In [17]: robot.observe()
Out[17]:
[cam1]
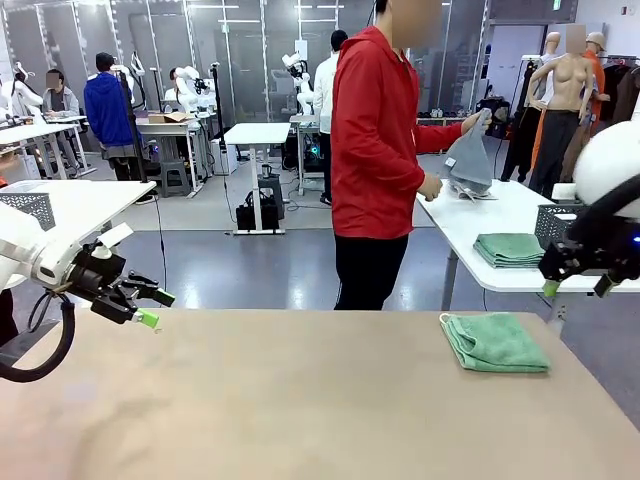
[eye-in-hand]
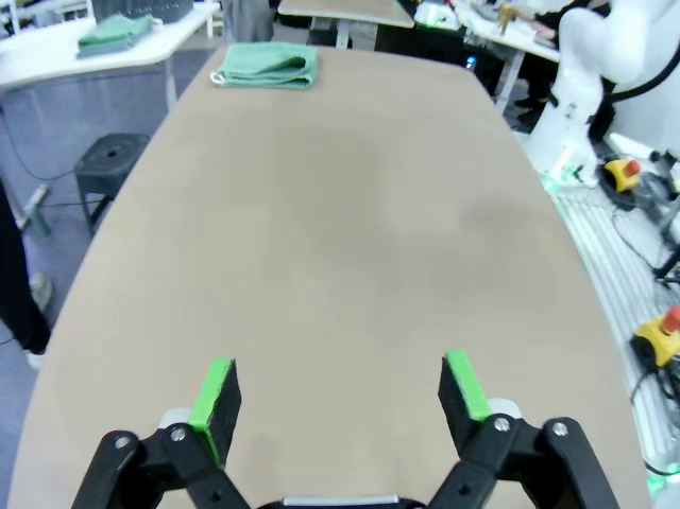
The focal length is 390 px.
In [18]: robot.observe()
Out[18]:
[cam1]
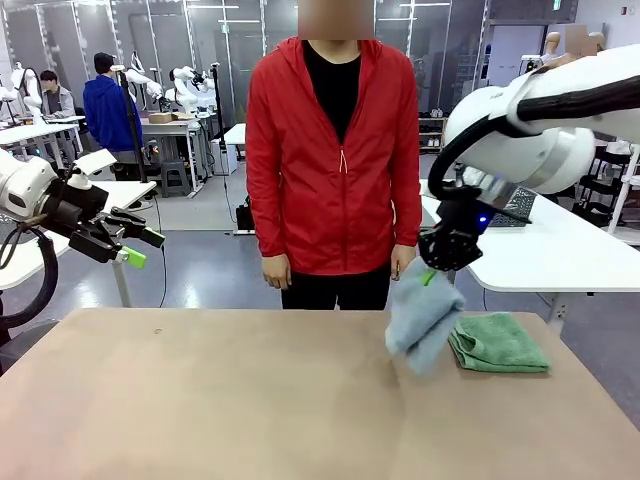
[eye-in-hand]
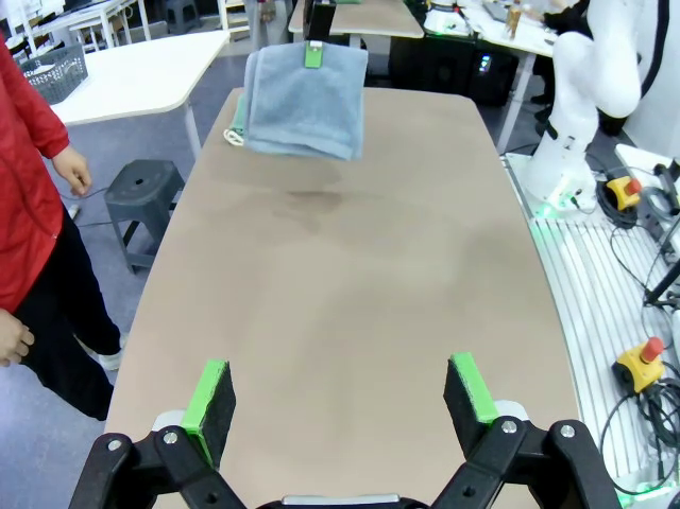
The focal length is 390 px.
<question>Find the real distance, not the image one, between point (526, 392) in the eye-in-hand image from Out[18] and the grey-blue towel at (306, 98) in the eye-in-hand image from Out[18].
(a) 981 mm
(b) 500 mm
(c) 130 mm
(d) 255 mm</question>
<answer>(b)</answer>
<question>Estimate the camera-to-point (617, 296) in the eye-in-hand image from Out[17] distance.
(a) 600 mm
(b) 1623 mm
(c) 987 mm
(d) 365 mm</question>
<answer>(a)</answer>
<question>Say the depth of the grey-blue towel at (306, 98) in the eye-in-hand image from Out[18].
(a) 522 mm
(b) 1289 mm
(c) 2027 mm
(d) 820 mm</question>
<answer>(a)</answer>
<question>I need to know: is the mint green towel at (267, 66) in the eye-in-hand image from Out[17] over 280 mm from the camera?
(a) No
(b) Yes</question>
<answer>(b)</answer>
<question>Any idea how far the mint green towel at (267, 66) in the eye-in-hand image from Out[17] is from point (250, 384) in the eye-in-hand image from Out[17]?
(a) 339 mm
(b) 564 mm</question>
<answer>(b)</answer>
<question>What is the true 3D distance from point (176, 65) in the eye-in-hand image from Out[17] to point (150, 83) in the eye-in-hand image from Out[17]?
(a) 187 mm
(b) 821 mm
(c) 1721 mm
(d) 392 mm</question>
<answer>(d)</answer>
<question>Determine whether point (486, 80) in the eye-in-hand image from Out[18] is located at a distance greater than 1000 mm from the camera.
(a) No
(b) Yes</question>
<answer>(b)</answer>
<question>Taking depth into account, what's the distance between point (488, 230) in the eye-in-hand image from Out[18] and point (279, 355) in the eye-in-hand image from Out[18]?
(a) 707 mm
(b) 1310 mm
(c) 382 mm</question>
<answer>(c)</answer>
